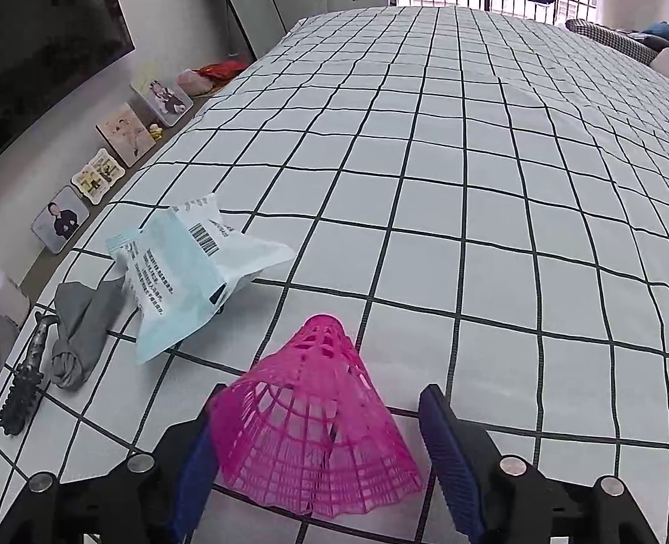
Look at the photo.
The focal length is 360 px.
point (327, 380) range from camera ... 4.3 in.
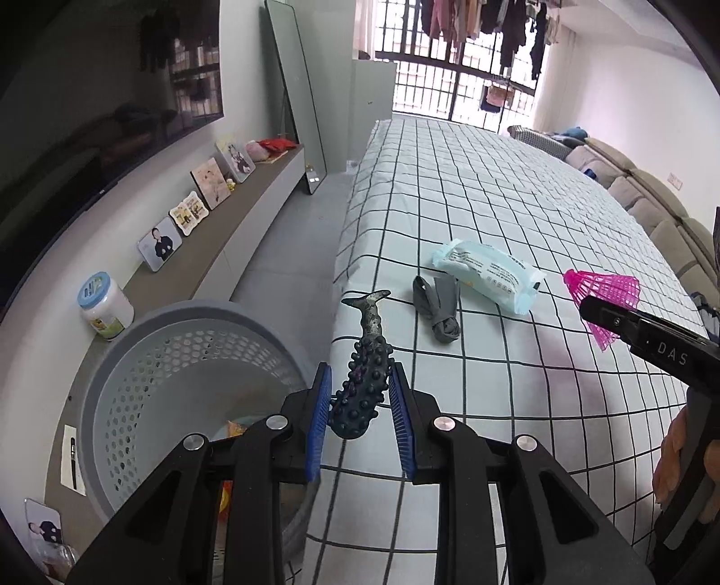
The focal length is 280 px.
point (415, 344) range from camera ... 8.0 in.
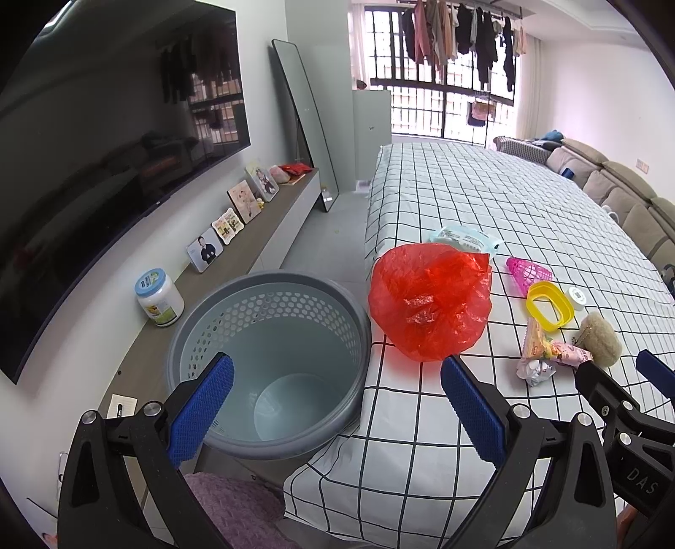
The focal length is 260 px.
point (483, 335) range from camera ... 9.6 in.
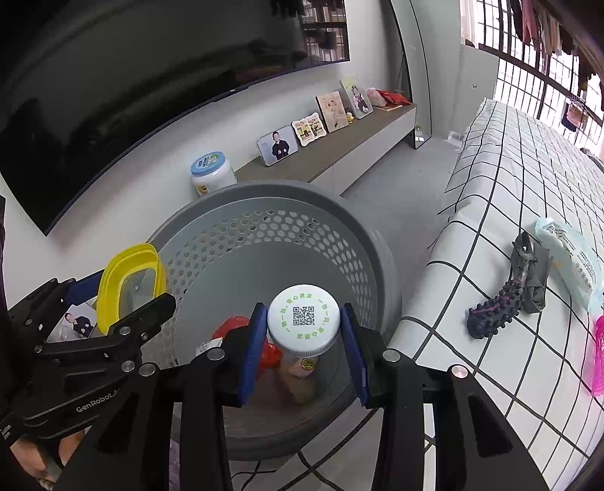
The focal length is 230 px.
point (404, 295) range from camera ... 5.8 in.
